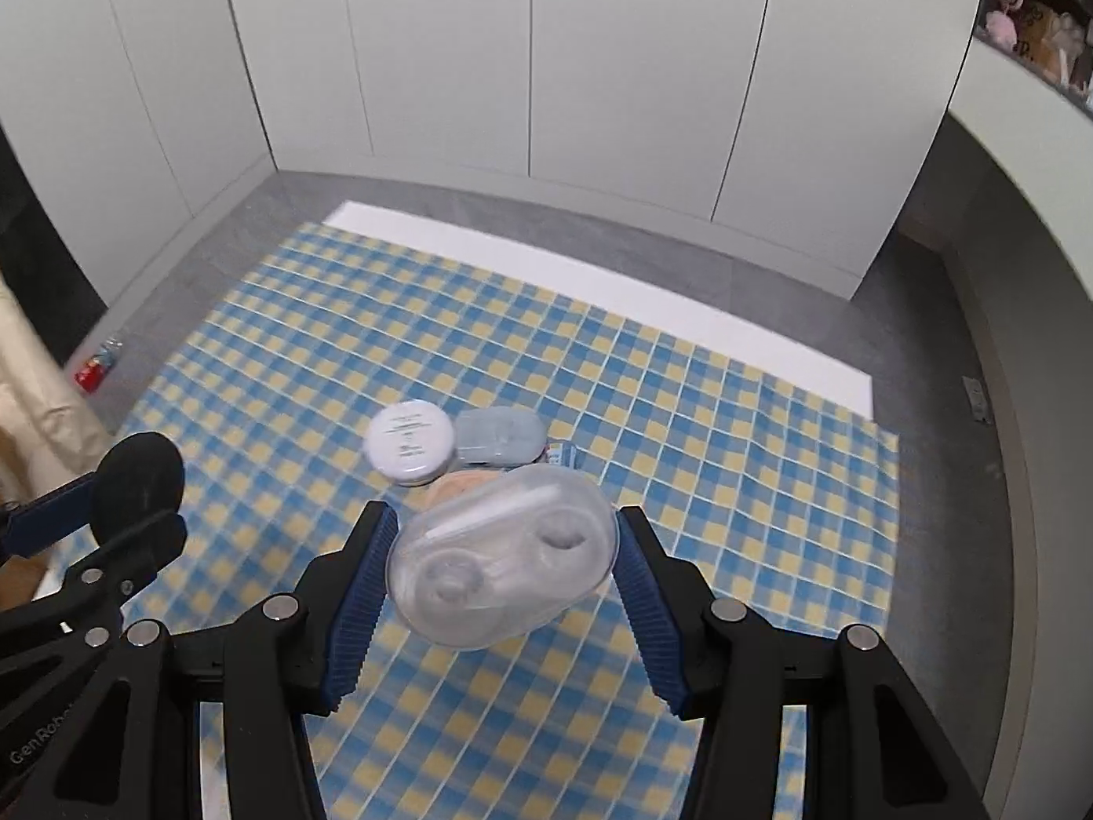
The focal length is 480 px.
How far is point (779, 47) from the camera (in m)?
0.637
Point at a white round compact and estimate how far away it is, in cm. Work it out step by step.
Pixel: (410, 439)
Edges: (366, 453), (454, 433)
Size in the image = sqrt((454 - 366)**2 + (453 - 433)**2) = 90 px
Physical size ~ 5.7 cm
Distance from the camera = focal length * physical size / size in the image = 480 * 5.7 / 90 = 30.4 cm
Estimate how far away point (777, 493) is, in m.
0.281
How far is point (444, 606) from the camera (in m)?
0.102
